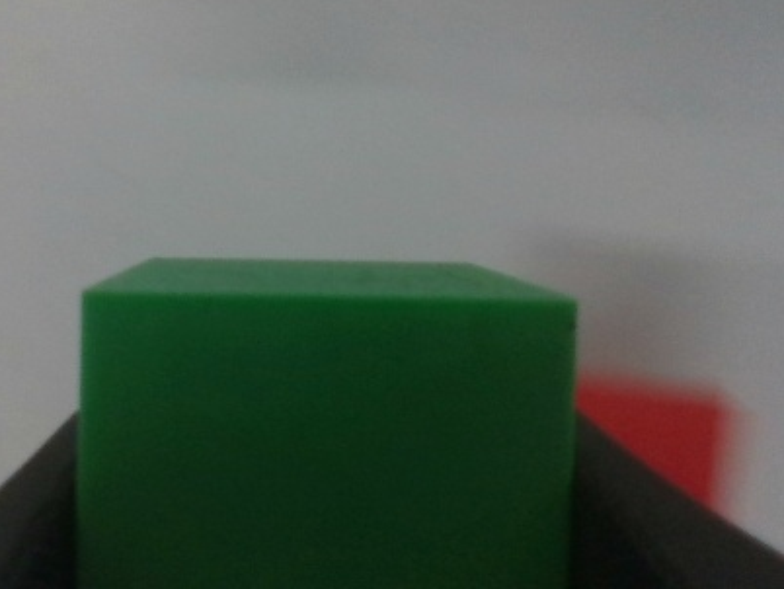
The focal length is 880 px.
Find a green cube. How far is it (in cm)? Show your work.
Location: (328, 424)
Edge pixels: (80, 424), (574, 424)
Size in the image = 574 − 80 = 494 px
Real size ≈ 5.4 cm
Depth = focal length × real size ÷ size in the image = 880 × 5.4 ÷ 494 = 9.6 cm
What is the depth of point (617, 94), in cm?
28.1
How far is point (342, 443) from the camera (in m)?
0.092
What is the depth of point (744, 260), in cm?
27.8
